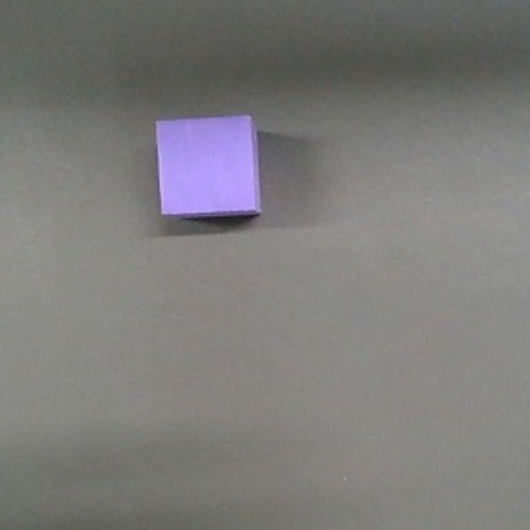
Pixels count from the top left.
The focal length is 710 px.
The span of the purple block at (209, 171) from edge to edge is 0.062 m.
